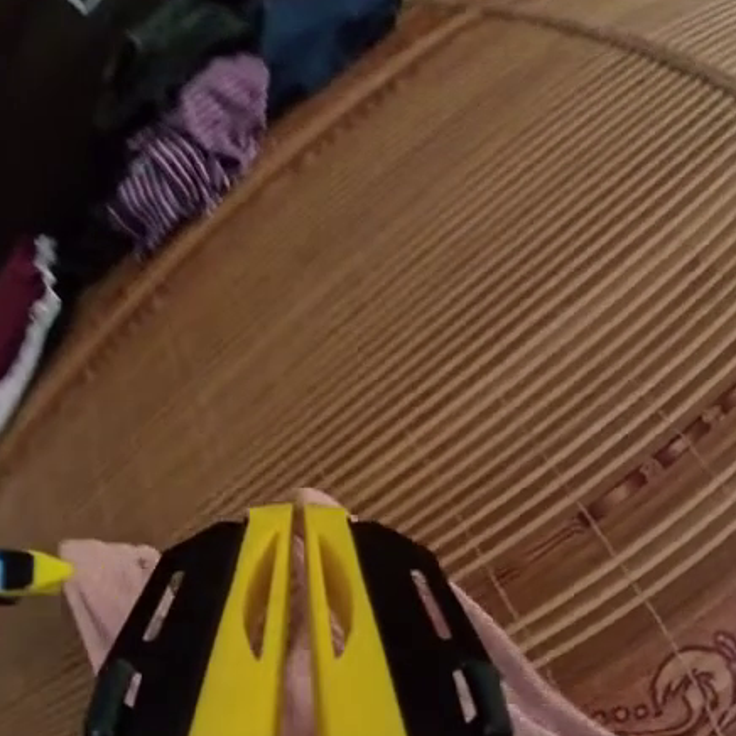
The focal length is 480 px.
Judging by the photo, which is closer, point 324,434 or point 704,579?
point 704,579

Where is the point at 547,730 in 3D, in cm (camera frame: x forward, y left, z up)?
(13.9, -7.4, -13.0)

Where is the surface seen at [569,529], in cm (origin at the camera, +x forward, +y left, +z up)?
(18.0, -8.5, -6.2)

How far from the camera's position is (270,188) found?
1.321 ft

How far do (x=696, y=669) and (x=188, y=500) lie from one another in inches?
11.45

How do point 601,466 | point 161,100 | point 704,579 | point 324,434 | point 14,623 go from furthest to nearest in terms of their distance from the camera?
point 161,100 > point 14,623 > point 324,434 > point 601,466 > point 704,579

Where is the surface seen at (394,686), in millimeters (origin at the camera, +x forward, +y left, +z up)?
(63, -6, -48)

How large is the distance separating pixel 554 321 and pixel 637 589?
125 mm

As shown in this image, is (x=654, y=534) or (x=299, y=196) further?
(x=299, y=196)

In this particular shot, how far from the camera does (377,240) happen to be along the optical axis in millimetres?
310

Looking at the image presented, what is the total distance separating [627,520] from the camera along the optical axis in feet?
0.56

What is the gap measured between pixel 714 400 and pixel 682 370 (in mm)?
20

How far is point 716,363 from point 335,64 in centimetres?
45.9

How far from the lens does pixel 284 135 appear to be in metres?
0.44

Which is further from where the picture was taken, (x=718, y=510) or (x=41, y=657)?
(x=41, y=657)

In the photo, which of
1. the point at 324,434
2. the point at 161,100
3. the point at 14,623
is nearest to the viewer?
the point at 324,434

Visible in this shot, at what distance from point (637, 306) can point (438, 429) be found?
0.369 feet

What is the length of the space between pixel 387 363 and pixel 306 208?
0.17 meters

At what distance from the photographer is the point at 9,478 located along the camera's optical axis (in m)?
0.43

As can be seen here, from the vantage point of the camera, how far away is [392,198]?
1.051ft

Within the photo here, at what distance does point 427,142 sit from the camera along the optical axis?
0.33 meters

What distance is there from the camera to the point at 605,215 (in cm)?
23.8

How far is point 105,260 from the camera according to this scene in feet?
1.78
